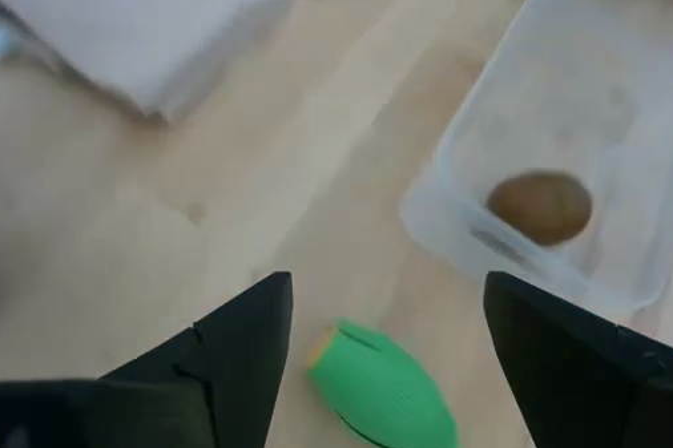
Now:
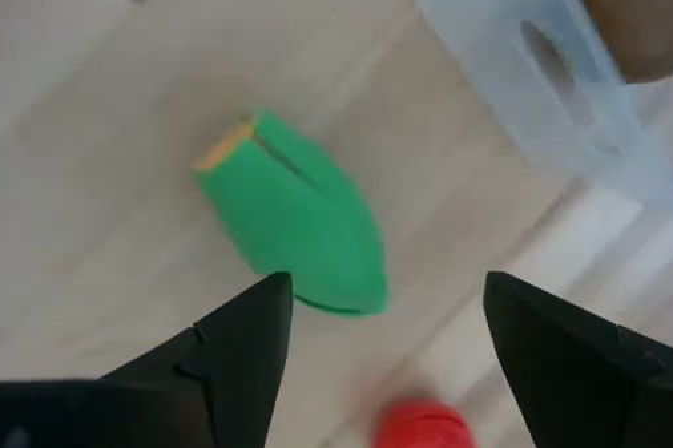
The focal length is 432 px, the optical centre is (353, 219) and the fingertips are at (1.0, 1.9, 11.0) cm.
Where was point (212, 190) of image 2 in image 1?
[318, 379]
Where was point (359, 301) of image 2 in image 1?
[437, 441]
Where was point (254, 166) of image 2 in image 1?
[344, 351]
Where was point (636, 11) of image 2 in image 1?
[531, 205]
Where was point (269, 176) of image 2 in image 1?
[354, 355]
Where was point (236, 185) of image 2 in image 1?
[334, 370]
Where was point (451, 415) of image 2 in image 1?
out of view
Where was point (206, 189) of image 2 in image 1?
[314, 380]
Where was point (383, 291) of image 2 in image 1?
[454, 436]
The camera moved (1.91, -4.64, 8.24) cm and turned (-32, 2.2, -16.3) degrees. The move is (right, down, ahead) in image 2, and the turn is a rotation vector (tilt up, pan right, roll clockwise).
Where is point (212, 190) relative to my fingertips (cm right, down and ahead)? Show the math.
In image 1: (318, 379)
Lens distortion: small
Without the rotation = (318, 379) rotated by (32, -2.2, 16.3) degrees = (295, 115)
Parallax in x = 295 - 212 = 83 px
Pixels from centre = 295 - 353 = -58 px
Depth = (focal length · move right - pixels from centre · move ahead) / parallax = (432 · 1.91 - (-58) · 8.24) / 83 = (825.12 - (-477.92)) / 83 = 1303.04 / 83 = 15.7 cm
Right of the camera = (x - centre x) · depth / focal length = (212 - 353) · 15.7 / 432 = -5.1 cm
Down from the camera = (y - centre y) · depth / focal length = (190 - 219) · 15.7 / 432 = -1.1 cm
Offset = (right, down, depth) - fingertips = (-5.1, -1.1, 15.7) - (1.0, 1.9, 11.0) = (-6.1, -3.0, 4.7) cm
Between the fingers? no
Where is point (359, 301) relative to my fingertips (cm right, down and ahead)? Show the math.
In image 1: (437, 441)
Lens distortion: small
Without the rotation = (437, 441) rotated by (32, -2.2, 16.3) degrees = (386, 195)
Parallax in y = 195 - 301 = -106 px
Pixels from centre = 195 - 219 = -24 px
Depth = (focal length · move down - pixels from centre · move ahead) / parallax = (432 · (-4.64) - (-24) · 8.24) / (-106) = (-2004.48 - (-197.76)) / (-106) = -1806.72 / (-106) = 17.0 cm
Right of the camera = (x - centre x) · depth / focal length = (359 - 353) · 17.0 / 432 = 0.2 cm
Down from the camera = (y - centre y) · depth / focal length = (301 - 219) · 17.0 / 432 = 3.2 cm
Offset = (right, down, depth) - fingertips = (0.2, 3.2, 17.0) - (1.0, 1.9, 11.0) = (-0.8, 1.3, 6.0) cm
Between the fingers? no
